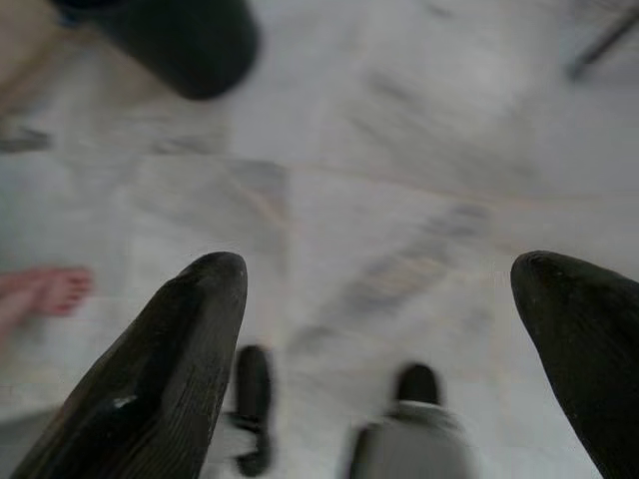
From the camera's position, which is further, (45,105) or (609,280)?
(45,105)

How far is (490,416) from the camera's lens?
0.597 meters

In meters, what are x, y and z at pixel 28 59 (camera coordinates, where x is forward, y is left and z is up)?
(0.909, 0.641, 0.392)

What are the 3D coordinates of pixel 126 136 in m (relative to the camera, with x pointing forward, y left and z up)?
(0.846, 0.396, 0.206)

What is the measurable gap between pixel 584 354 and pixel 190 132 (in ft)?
2.785

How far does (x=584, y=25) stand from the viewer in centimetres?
78.2

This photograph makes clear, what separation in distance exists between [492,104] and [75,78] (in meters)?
0.867

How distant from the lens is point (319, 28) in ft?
2.667

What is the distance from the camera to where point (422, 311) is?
64.4cm

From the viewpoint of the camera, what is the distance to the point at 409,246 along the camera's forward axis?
0.667 meters

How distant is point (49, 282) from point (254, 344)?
46.7 cm

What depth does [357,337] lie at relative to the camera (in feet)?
2.162

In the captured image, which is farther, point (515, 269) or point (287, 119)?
point (287, 119)

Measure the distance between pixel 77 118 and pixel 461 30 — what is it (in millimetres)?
814

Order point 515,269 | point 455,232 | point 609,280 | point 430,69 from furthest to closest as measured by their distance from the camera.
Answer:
point 430,69 > point 455,232 > point 515,269 > point 609,280

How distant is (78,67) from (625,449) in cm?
106.9

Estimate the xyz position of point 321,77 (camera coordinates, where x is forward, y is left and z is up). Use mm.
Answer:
(801, -11, 312)

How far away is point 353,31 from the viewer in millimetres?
802

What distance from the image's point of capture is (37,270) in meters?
0.837

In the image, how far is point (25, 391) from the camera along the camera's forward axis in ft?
2.752

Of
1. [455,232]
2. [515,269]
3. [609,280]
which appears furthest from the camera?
[455,232]

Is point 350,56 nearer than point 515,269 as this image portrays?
No
